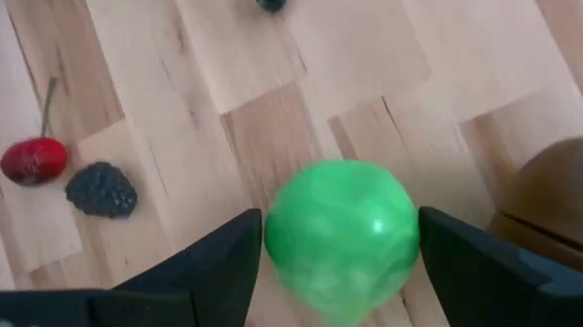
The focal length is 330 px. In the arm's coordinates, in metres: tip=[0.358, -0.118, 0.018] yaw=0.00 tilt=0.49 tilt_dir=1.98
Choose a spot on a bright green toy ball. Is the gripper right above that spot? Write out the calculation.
Bright green toy ball: pixel (343, 234)
Spot straight below the gripper: (343, 221)
Error right in the picture ~ 0.002 m
Error up in the picture ~ -0.003 m
Picture right, in the arm's axes = (cos(yaw), sin(yaw)) = (cos(0.00), sin(0.00)) = (1.000, 0.000)
Picture up, in the arm's axes = (-sin(yaw), cos(yaw)) = (0.000, 1.000)
Move = error right * picture right + error up * picture up = 0.002 * (1.000, 0.000) + (-0.003) * (0.000, 1.000) = (0.002, -0.003) m
New position = tip + move = (0.358, -0.118) + (0.002, -0.003) = (0.360, -0.121) m
Length of the move = sqrt(0.002**2 + (-0.003)**2) = 0.004 m
Lined up (within 0.02 m)? 0.004 < 0.02, so yes
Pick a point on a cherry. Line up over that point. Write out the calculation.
Cherry: pixel (33, 156)
Spot straight below the gripper: (343, 221)
Error right in the picture ~ -0.139 m
Error up in the picture ~ 0.024 m
Picture right, in the arm's axes = (cos(yaw), sin(yaw)) = (cos(0.00), sin(0.00)) = (1.000, 0.000)
Picture up, in the arm's axes = (-sin(yaw), cos(yaw)) = (0.000, 1.000)
Move = error right * picture right + error up * picture up = -0.139 * (1.000, 0.000) + 0.024 * (0.000, 1.000) = (-0.139, 0.024) m
New position = tip + move = (0.358, -0.118) + (-0.139, 0.024) = (0.219, -0.094) m
Length of the move = sqrt((-0.139)**2 + 0.024**2) = 0.141 m
Lined up before the move (within 0.02 m)? 0.141 >= 0.02, so no
